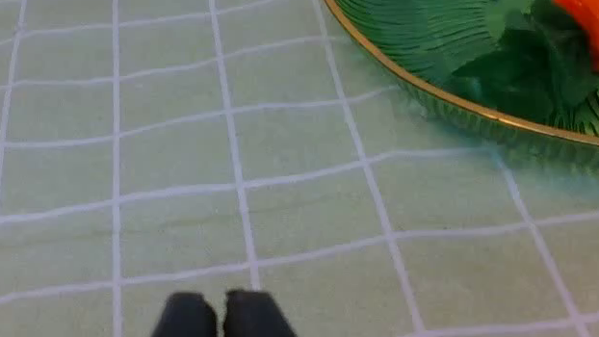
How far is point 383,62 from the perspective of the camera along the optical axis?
0.309 m

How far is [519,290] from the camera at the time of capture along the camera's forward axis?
278 mm

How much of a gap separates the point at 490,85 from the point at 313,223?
8.3 cm

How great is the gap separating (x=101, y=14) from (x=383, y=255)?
0.195m

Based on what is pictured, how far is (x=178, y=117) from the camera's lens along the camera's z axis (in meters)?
0.343

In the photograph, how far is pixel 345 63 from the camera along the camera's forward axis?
1.194 ft

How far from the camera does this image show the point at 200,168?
0.320 m

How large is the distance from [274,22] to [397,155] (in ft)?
0.331

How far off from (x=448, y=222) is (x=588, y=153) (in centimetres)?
4.9

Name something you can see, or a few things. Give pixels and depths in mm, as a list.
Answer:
- green tablecloth (62, 168): 323 mm

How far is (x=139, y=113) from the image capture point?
346 mm

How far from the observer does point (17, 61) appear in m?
0.379

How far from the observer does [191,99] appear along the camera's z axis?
351 mm

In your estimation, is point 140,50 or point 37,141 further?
point 140,50

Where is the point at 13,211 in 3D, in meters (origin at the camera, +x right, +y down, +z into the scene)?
(-0.103, 0.016, 0.307)

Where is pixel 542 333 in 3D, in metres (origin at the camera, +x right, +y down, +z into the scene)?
(0.070, 0.048, 0.267)

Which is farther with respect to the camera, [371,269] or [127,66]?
[127,66]

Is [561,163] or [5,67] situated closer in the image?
[561,163]
